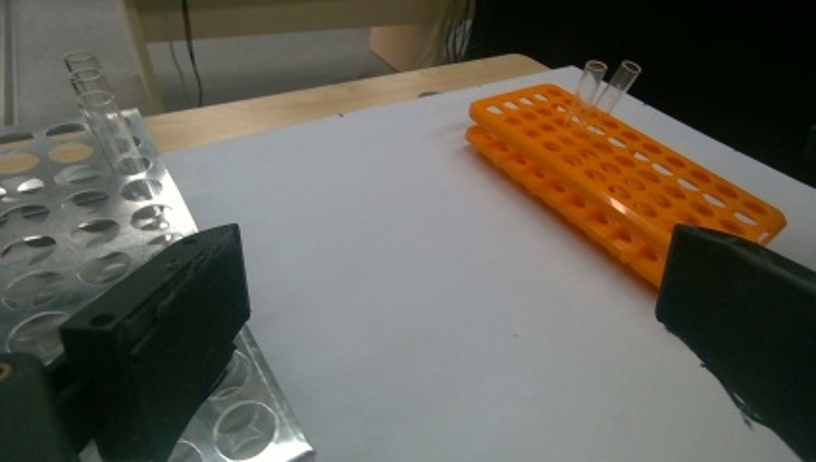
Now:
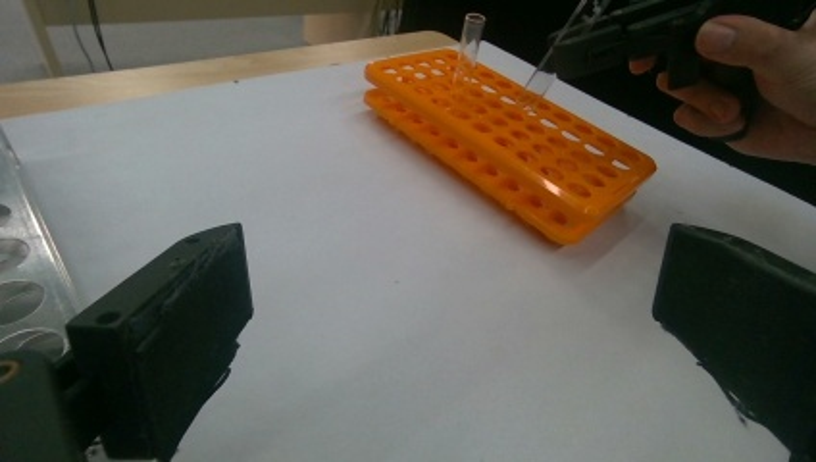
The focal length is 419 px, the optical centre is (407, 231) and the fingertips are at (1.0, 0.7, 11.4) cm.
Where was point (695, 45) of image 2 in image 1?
out of view
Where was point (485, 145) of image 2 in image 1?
[595, 191]
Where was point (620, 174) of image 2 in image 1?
[748, 230]
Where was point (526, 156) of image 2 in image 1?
[641, 206]
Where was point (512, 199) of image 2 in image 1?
[626, 250]
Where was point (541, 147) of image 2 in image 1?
[657, 196]
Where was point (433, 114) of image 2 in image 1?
[540, 156]
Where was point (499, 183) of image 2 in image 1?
[610, 232]
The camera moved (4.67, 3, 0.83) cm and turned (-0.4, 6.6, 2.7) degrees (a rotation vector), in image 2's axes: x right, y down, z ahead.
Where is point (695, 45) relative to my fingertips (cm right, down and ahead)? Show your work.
Same point in image 1: out of view, so can't triangulate
Depth ~ 23.7 cm
Right of the camera ~ 16.5 cm
Down from the camera ~ -10.6 cm
Offset = (right, down, depth) - fingertips = (16.5, -10.6, 23.7) - (1.0, 0.7, 11.4) = (15.5, -11.3, 12.3) cm
Would closing now pinch that exact spot? no
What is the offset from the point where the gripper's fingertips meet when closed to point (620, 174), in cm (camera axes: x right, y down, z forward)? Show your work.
Same point in image 1: (748, 230)
Lens distortion: small
With the camera's turn undone = (748, 230) rotated by (0.4, -6.6, -2.7) degrees = (674, 214)
Shift in x = 674 - 620 = 54 px
Pixels from centre = 674 - 407 = 267 px
Depth = (focal length * move right - pixels from centre * move ahead) / shift = (419 * 4.67 - 267 * 0.83) / 54 = (1956.73 - 221.61) / 54 = 1735.12 / 54 = 32.1 cm
Right of the camera = (x - centre x) * depth / focal length = (620 - 407) * 32.1 / 419 = 16.3 cm
Down from the camera = (y - centre y) * depth / focal length = (174 - 231) * 32.1 / 419 = -4.4 cm
Offset = (right, down, depth) - fingertips = (16.3, -4.4, 32.1) - (1.0, 0.7, 11.4) = (15.3, -5.1, 20.7) cm
Would closing now pinch that exact spot? no
